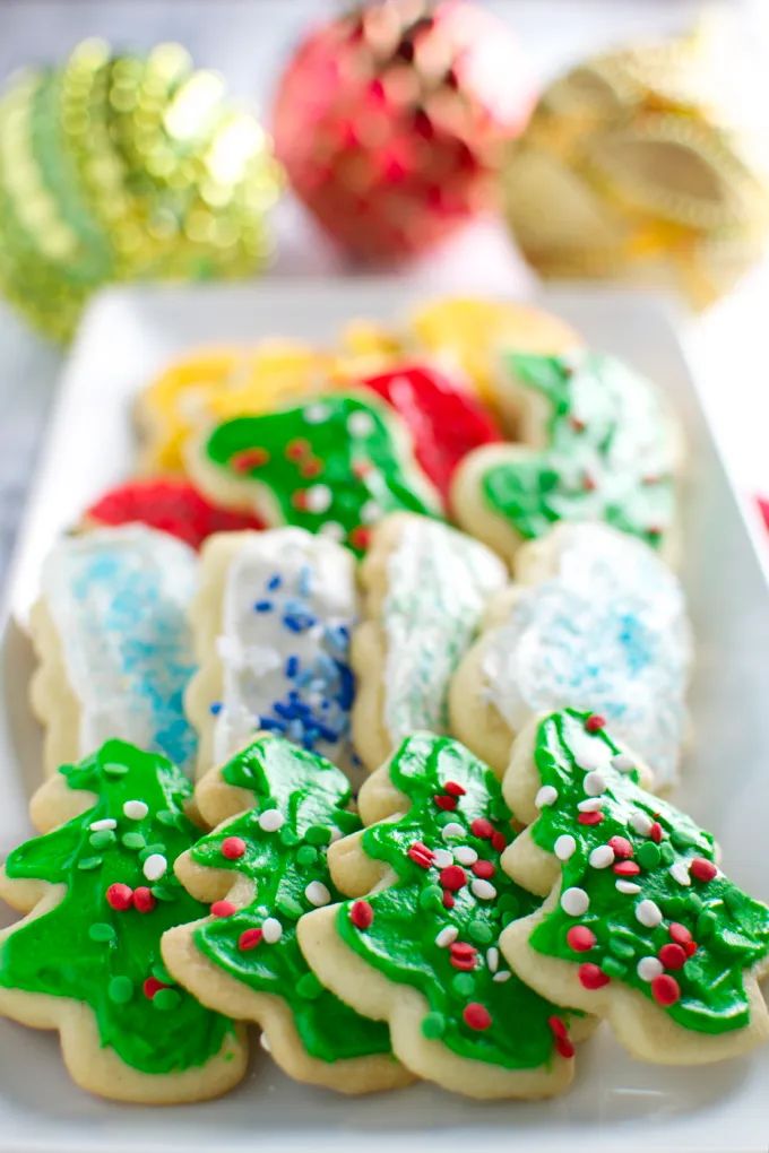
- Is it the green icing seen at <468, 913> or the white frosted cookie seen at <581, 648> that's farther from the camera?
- Farther: the white frosted cookie
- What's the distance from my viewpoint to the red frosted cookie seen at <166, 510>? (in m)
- Maybe 0.488 m.
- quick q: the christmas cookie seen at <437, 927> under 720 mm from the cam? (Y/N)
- Y
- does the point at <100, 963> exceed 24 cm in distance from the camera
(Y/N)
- Y
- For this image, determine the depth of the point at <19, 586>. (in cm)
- 46.2 cm.
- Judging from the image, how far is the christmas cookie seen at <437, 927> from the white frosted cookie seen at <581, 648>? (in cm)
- Looks like 8.8 cm.
